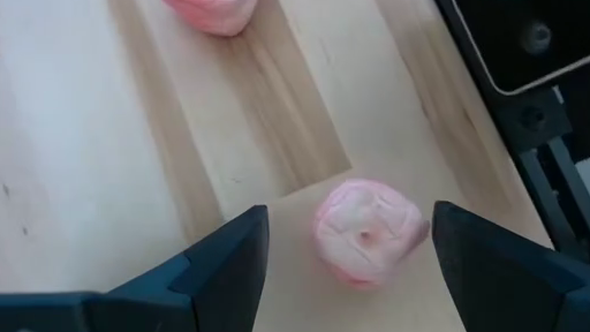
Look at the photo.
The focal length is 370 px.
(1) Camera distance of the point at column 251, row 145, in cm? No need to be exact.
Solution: 12 centimeters
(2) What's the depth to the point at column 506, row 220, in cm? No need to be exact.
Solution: 12 centimeters
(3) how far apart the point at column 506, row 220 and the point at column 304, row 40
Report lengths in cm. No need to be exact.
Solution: 9 centimeters
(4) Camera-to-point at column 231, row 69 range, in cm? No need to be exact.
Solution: 12 centimeters
